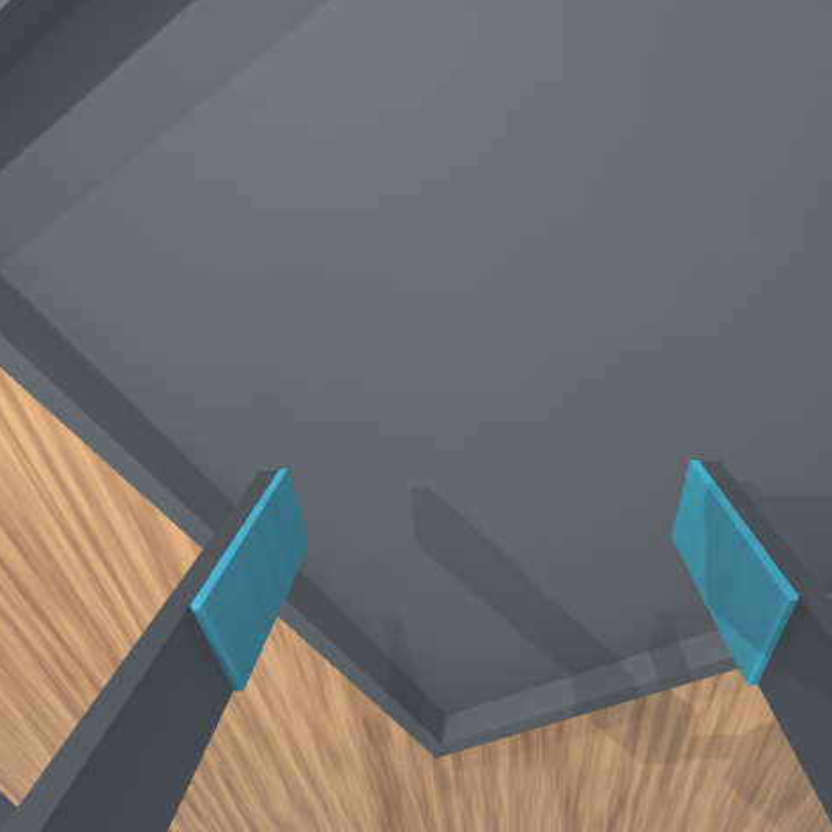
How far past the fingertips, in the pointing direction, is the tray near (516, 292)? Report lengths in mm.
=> 31 mm.
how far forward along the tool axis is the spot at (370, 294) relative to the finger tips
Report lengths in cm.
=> 3.1 cm.
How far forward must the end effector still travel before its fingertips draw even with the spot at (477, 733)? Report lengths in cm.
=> 1.5 cm.
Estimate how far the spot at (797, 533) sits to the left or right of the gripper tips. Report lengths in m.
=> Right: 0.098 m.
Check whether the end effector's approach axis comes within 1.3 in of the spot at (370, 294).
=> No.
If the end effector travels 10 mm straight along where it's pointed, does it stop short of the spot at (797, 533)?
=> Yes.
